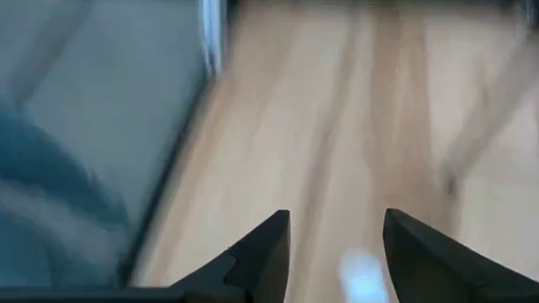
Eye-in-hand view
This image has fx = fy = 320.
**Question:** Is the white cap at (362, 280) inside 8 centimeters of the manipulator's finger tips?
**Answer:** No

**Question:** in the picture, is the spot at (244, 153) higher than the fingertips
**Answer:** Yes

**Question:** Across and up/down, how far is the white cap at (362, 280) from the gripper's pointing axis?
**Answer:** Right: 3.2 centimeters / down: 11.3 centimeters

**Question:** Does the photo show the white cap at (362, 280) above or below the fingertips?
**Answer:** Below

